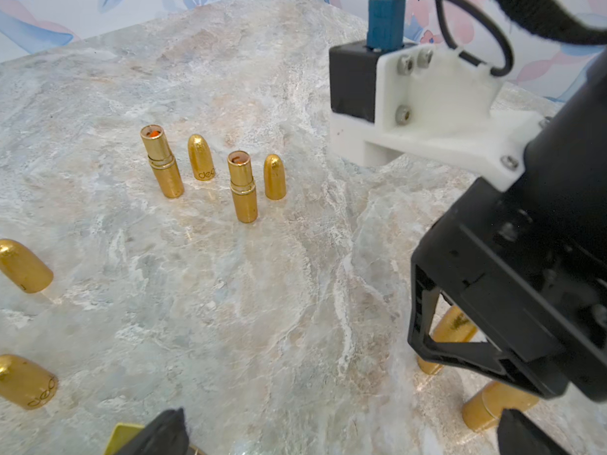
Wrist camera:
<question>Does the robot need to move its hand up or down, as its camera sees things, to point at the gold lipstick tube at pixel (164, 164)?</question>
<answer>Up</answer>
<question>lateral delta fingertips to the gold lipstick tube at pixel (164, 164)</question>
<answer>147 millimetres to the left</answer>
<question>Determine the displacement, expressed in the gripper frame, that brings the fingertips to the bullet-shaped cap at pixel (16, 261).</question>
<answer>211 millimetres to the left, 24 millimetres down and 121 millimetres forward</answer>
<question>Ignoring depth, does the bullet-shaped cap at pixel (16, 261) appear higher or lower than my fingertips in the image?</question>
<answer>Higher</answer>
